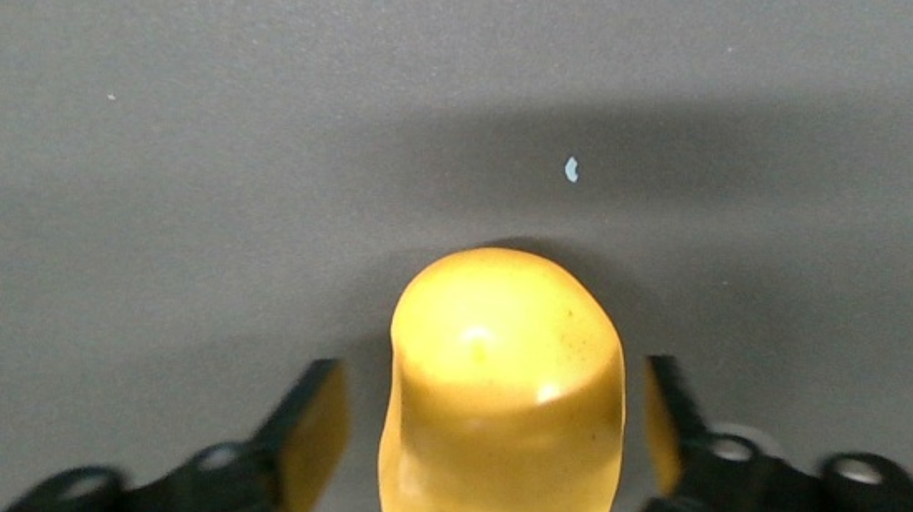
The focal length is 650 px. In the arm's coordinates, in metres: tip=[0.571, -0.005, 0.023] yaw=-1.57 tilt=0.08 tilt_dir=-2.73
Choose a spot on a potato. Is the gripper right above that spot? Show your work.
Potato: at (503, 411)
Where the gripper would land: (496, 410)
Gap right in the image ≈ 0.002 m
Gap up in the image ≈ 0.015 m
Image right, in the arm's axes = (cos(yaw), sin(yaw)) = (cos(-1.57), sin(-1.57)) = (0.001, -1.000)
Image up, in the arm's axes = (-sin(yaw), cos(yaw)) = (1.000, 0.001)
Move = gap right × image right + gap up × image up = 0.002 × (0.001, -1.000) + 0.015 × (1.000, 0.001) = (0.015, -0.002) m
Goal = tip + move = (0.571, -0.005) + (0.015, -0.002) = (0.586, -0.007) m
Length of the move = √(0.015² + (-0.002)²) = 0.015 m
Lined up (within 0.02 m)? 0.015 < 0.02, so yes
